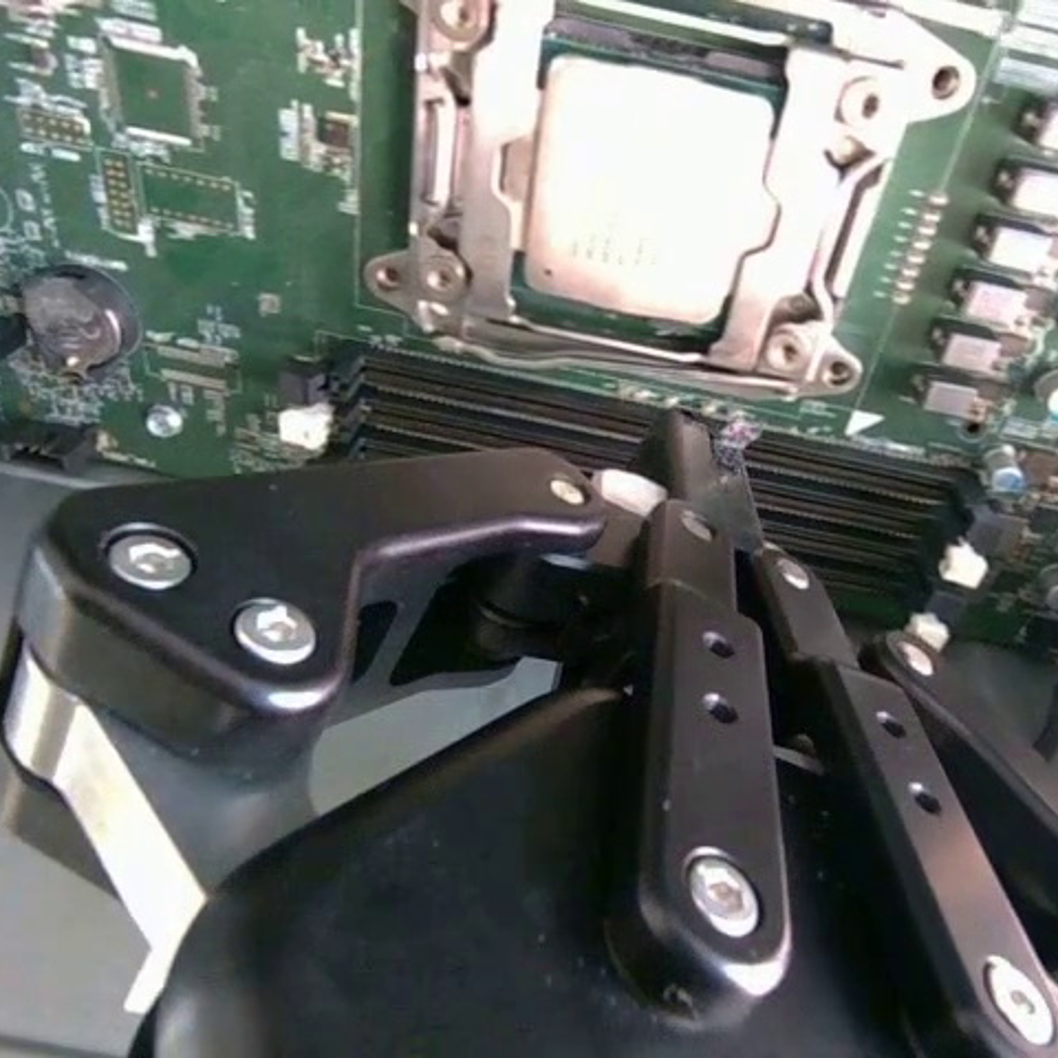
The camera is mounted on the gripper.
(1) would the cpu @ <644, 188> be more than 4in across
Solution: no
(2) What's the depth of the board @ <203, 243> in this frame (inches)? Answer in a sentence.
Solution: As far as I can tell, the board @ <203, 243> is 7.0in from the camera.
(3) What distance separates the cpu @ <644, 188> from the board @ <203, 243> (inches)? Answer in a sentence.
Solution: The 3D distance between the cpu @ <644, 188> and the board @ <203, 243> comes to 3.6in.
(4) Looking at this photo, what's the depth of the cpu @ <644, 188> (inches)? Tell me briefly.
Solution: The depth of the cpu @ <644, 188> is 6.1in.
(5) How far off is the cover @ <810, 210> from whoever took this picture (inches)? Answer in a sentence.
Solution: Relative to the camera, the cover @ <810, 210> sits at a depth of 6.1in.
